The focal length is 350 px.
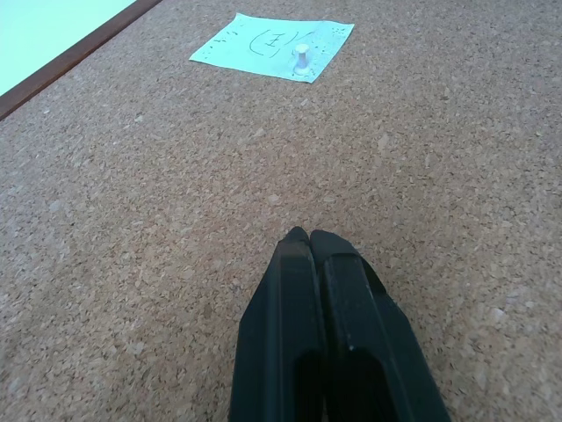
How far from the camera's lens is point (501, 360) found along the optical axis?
0.268ft

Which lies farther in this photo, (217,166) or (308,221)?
(217,166)

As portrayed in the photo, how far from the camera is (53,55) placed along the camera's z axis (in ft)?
0.742

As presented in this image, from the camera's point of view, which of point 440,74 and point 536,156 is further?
point 440,74

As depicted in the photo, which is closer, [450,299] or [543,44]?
[450,299]

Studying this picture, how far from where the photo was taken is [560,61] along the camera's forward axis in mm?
142

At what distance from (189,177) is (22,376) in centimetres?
8.0

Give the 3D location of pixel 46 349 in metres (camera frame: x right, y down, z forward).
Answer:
(-0.069, 0.040, 0.100)

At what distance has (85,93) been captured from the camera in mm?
182

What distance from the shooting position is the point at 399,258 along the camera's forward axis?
101 mm

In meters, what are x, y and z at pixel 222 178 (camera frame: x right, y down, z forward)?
(-0.022, -0.013, 0.130)

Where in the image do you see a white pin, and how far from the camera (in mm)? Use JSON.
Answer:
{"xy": [300, 59], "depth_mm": 164}

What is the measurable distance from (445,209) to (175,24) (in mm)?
200

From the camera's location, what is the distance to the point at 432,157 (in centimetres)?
12.1

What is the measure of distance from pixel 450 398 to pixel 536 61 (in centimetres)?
14.3

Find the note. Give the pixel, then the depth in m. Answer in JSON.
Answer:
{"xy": [273, 45], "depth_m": 0.182}

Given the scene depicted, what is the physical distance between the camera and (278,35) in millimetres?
188

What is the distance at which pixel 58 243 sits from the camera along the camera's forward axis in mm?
123

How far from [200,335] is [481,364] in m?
0.072
